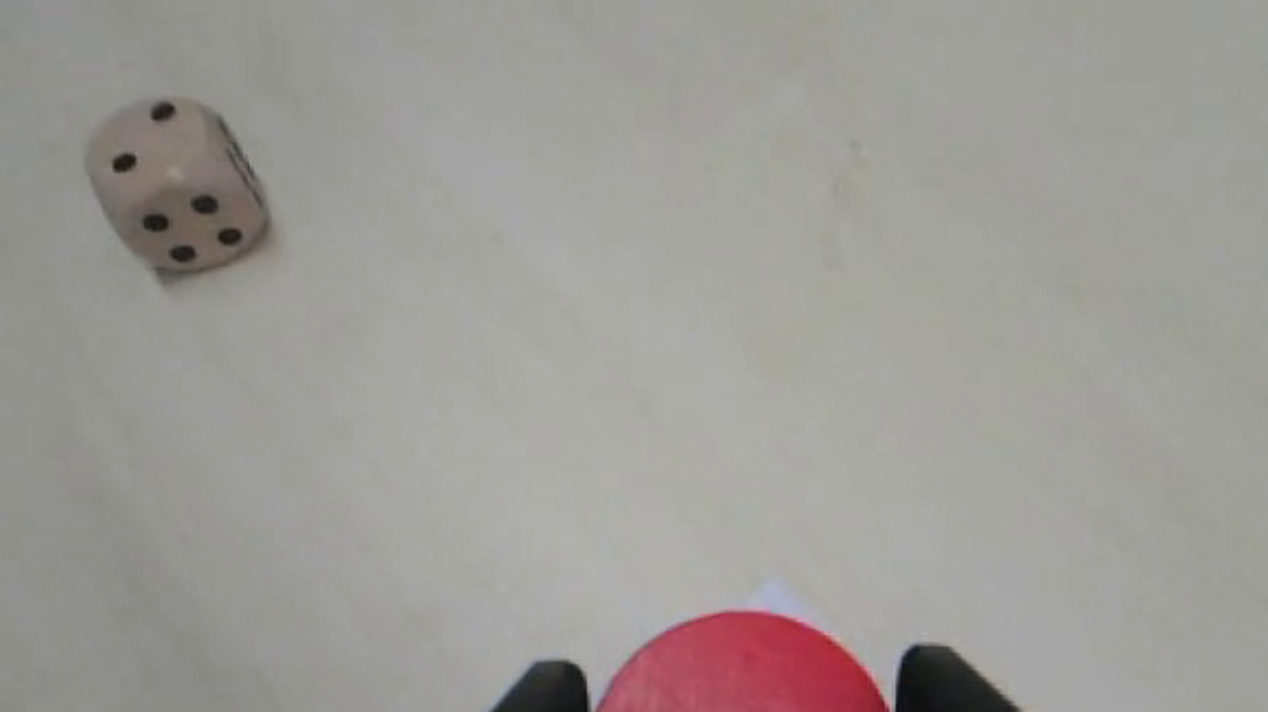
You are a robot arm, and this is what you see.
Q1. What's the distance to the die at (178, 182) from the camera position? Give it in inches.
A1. I'd say 9.8 in.

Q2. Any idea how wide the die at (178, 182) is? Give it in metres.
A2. About 0.034 m.

